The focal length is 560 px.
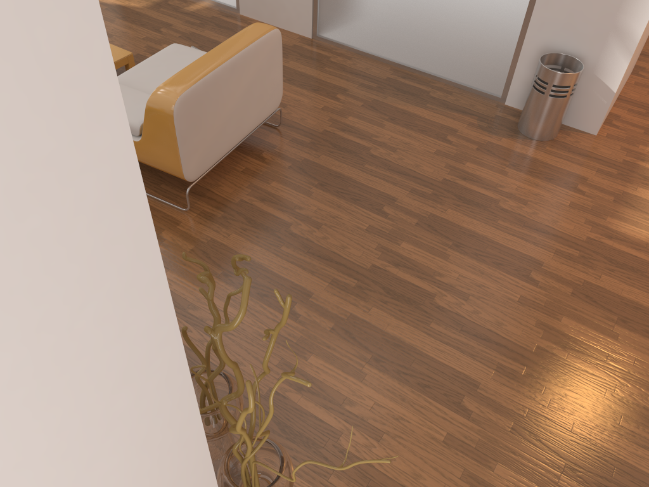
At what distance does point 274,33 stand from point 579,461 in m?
2.40

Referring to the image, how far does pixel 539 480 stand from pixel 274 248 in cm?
148

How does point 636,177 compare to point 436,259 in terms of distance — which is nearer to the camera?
point 436,259

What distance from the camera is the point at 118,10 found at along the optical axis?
4507 mm

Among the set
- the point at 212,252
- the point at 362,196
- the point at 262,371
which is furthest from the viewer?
the point at 362,196

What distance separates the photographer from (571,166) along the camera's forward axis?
10.7 feet

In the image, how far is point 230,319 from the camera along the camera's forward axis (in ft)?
7.90

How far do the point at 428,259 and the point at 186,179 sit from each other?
1229 millimetres

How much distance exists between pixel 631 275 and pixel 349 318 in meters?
1.39

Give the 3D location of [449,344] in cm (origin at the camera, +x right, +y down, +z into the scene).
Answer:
(53, 42, 236)

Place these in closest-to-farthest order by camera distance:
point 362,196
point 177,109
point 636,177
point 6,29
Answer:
point 6,29 → point 177,109 → point 362,196 → point 636,177

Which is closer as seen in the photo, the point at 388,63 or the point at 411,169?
the point at 411,169

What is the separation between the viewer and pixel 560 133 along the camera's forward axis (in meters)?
3.50

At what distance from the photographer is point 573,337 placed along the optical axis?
2.41 metres

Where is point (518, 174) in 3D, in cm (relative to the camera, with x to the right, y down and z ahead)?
(111, -40, 320)

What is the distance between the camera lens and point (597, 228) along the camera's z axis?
2.90m

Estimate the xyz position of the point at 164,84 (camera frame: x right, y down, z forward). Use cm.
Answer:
(-71, -70, 248)

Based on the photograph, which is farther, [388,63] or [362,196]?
[388,63]

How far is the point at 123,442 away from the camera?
0.76 m

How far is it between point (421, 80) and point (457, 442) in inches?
104

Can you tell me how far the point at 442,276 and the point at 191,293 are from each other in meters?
1.15

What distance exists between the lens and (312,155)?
325 centimetres

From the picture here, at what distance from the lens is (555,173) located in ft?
10.6
